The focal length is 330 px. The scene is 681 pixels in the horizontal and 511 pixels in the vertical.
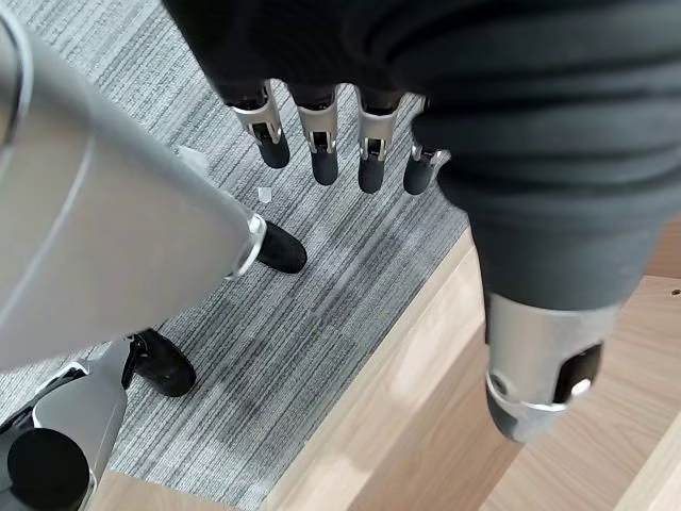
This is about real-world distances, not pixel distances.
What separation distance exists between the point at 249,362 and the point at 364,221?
32.2 centimetres

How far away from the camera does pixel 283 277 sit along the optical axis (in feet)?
1.91

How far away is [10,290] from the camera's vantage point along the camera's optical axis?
0.292 ft

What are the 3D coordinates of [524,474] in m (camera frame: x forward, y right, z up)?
(0.588, 0.308, -0.356)

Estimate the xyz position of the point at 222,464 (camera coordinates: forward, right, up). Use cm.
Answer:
(58.8, -22.3, -33.9)

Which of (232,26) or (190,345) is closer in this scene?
(232,26)

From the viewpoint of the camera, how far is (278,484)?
0.60 m

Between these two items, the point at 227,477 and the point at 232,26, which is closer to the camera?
the point at 232,26

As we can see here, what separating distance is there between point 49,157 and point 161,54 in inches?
22.50

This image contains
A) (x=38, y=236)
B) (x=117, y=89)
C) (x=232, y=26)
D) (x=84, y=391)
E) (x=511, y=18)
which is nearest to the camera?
(x=511, y=18)

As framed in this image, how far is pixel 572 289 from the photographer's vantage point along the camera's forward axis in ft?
0.18

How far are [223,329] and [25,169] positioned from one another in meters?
0.53

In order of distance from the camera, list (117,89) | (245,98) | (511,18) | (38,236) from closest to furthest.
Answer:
1. (511,18)
2. (38,236)
3. (245,98)
4. (117,89)

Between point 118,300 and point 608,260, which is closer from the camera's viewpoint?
point 608,260

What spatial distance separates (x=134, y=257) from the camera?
5.02 inches

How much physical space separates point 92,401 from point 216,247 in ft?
0.88

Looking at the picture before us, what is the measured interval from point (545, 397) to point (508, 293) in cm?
2.6

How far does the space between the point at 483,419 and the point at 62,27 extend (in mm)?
931

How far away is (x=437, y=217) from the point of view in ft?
2.06

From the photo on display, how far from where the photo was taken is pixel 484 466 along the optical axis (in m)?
0.62

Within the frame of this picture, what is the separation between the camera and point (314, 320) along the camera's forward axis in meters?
0.60

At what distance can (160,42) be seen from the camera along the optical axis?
20.21 inches

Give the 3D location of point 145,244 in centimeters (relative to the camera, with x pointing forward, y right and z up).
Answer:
(13.0, -7.9, 1.1)
